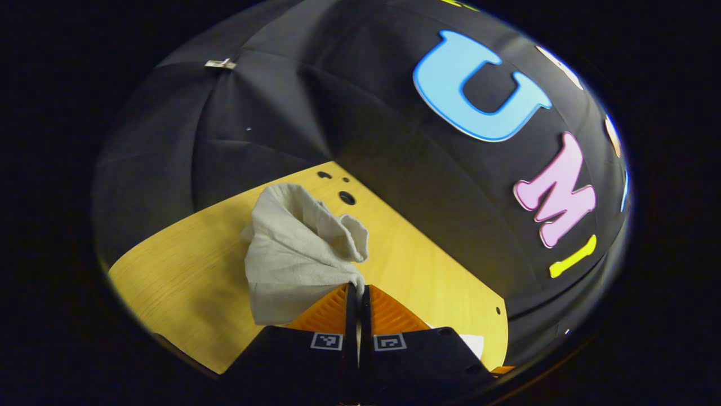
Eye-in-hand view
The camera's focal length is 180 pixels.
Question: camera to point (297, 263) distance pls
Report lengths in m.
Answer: approx. 0.131 metres

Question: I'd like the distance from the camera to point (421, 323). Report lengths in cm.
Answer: approx. 7.2 centimetres

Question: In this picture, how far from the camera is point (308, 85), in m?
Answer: approx. 0.399 metres

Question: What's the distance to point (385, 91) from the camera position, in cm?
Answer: approx. 34.5 centimetres

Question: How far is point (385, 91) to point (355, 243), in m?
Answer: approx. 0.401 metres

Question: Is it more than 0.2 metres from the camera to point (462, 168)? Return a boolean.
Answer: true

